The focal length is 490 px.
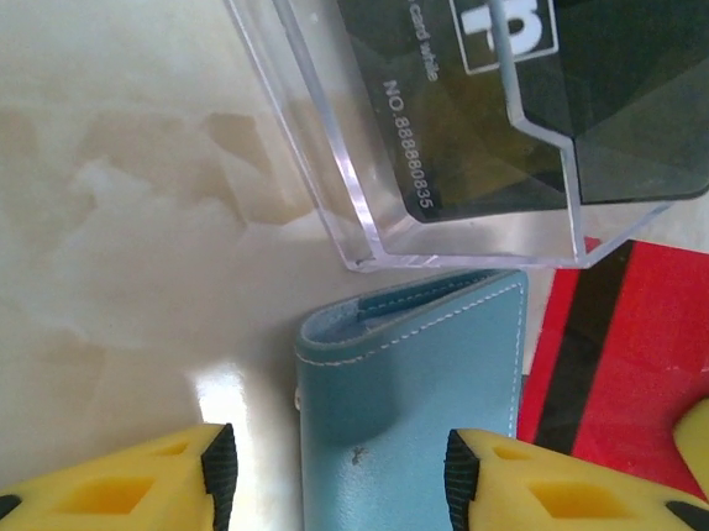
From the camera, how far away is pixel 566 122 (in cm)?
8.0

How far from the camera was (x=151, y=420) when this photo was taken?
90 millimetres

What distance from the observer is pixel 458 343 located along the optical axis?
11.1 cm

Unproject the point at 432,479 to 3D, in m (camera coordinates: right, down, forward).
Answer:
(0.019, 0.052, 0.117)

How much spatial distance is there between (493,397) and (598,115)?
77 millimetres

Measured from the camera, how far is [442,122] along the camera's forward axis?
92mm

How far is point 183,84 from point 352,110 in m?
0.036

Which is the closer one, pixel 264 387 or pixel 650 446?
pixel 264 387

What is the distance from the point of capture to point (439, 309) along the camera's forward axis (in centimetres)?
10.4

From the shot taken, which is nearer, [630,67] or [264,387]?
[630,67]

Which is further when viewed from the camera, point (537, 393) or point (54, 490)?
point (537, 393)

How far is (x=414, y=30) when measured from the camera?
0.277 feet

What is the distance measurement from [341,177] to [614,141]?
0.051m

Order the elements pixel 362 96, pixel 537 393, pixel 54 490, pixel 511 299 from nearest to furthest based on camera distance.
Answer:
1. pixel 54 490
2. pixel 362 96
3. pixel 511 299
4. pixel 537 393

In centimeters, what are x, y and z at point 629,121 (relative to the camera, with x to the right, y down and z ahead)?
(4.3, -2.2, 7.7)

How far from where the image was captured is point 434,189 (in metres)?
0.104

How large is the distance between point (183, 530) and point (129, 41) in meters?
0.073

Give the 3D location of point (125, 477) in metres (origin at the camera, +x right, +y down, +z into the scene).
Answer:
(-0.034, 0.031, 0.069)

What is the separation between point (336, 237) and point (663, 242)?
0.593 feet

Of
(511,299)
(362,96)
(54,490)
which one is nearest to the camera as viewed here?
(54,490)

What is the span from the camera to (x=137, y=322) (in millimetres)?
85

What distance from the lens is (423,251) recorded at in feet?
0.408

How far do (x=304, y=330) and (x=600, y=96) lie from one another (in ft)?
0.217
